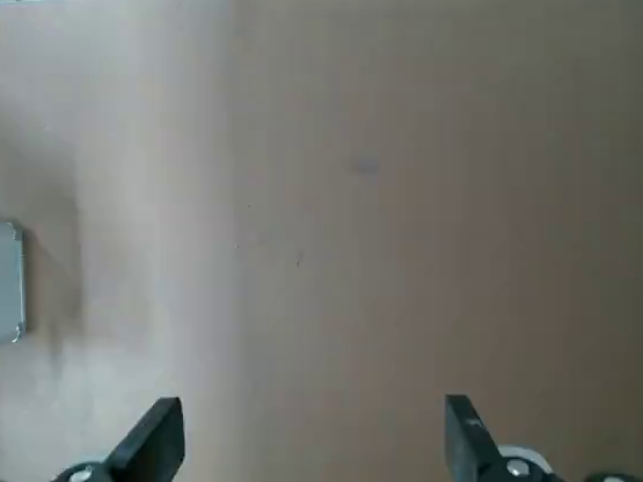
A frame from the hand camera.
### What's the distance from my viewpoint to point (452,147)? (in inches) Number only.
23.3

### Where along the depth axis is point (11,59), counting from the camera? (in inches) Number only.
24.9

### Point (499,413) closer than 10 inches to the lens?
no

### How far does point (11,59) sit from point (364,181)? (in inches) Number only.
20.2

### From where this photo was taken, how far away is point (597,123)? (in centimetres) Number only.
57.7

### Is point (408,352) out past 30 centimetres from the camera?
yes

